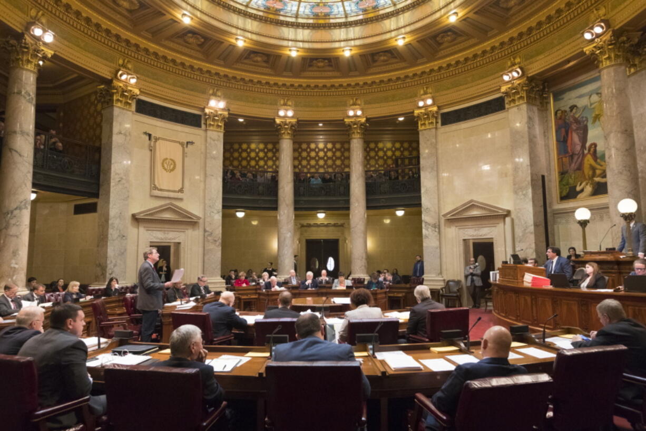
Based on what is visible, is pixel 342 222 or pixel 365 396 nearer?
pixel 365 396

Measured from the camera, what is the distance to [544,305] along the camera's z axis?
8492 mm

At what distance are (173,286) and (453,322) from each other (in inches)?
286

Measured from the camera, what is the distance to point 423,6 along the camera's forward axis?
13.8m

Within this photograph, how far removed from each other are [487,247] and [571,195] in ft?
12.9

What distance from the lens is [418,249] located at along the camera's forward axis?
1956 cm

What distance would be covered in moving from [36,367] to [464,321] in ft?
15.3

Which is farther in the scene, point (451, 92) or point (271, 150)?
point (271, 150)

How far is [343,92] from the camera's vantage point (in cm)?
1656

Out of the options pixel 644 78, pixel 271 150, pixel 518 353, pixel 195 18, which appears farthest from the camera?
pixel 271 150

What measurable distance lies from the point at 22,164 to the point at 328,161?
39.7 feet

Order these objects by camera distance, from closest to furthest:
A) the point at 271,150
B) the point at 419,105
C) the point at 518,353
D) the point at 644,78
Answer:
the point at 518,353, the point at 644,78, the point at 419,105, the point at 271,150

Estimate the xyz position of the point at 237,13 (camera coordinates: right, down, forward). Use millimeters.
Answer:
(-2958, -6954, 14383)

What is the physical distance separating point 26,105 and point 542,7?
13955 millimetres

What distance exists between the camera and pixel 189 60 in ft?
47.5

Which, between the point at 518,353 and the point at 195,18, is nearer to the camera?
the point at 518,353

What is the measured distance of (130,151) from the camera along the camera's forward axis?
13.0 metres

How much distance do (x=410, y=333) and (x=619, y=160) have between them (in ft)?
25.9

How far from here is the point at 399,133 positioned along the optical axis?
1923 centimetres

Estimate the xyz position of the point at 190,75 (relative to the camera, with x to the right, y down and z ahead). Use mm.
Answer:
(-4695, -4966, 14750)

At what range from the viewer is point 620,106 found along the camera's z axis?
33.1ft

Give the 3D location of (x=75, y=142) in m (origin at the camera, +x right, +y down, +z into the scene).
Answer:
(-7.27, -2.15, 12.23)

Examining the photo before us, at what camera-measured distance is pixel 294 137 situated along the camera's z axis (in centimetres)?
1894
